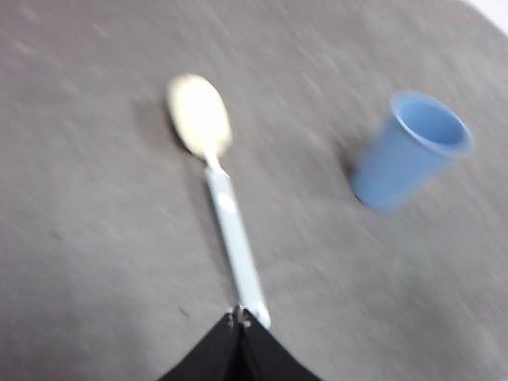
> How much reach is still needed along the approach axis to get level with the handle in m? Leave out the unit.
0.310
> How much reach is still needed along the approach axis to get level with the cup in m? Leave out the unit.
0.326
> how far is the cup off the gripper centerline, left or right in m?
right by 0.162
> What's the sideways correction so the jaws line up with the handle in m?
left by 0.020
